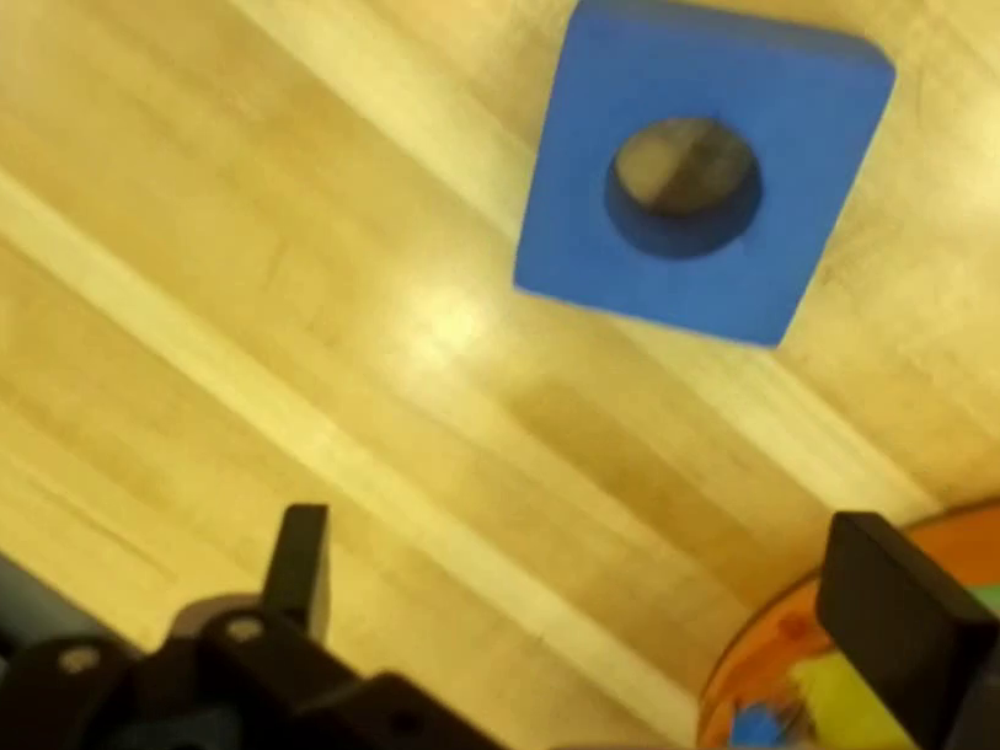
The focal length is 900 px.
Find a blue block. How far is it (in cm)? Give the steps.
Pixel: (704, 272)
Opposite edges: (544, 131), (844, 199)
Size in the image = sqrt((844 - 544)^2 + (199 - 131)^2) = 308 px
True size: about 7.4 cm
Depth = focal length * true size / size in the image = 900 * 7.4 / 308 = 21.6 cm
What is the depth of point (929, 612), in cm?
12.8
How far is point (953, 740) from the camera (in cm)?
8.9
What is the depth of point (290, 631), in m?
0.11
